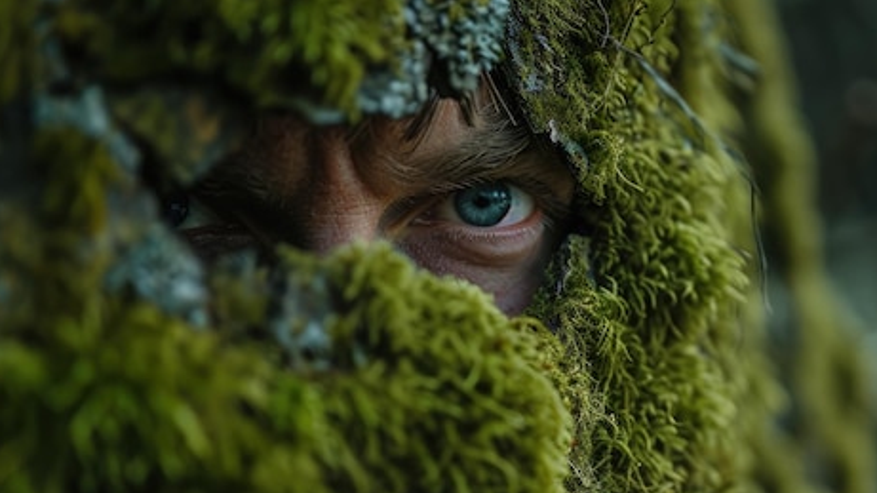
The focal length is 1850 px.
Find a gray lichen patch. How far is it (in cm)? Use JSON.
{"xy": [162, 275], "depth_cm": 46.0}
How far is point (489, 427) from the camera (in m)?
0.488
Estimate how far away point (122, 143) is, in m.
0.459
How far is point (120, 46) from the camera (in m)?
0.458
